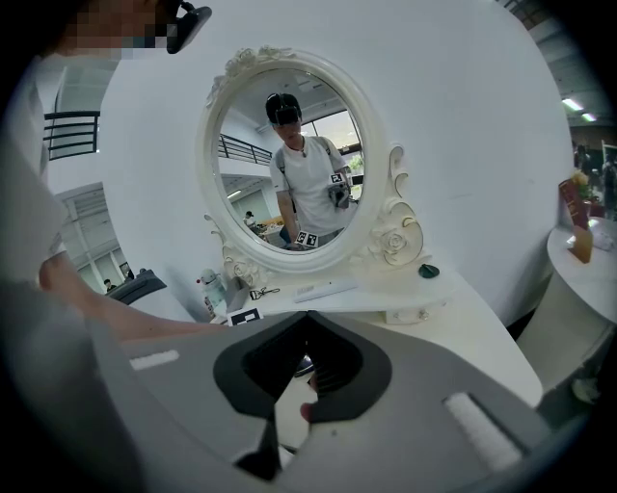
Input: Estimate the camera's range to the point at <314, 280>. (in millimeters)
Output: 443 millimeters
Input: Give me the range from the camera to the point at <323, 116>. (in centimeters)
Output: 348.2 centimeters
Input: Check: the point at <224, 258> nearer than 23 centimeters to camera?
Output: No
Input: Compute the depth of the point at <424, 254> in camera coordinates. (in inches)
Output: 13.3 inches
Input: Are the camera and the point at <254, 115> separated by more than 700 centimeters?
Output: No
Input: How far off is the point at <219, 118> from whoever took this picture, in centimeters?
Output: 33.5 centimeters
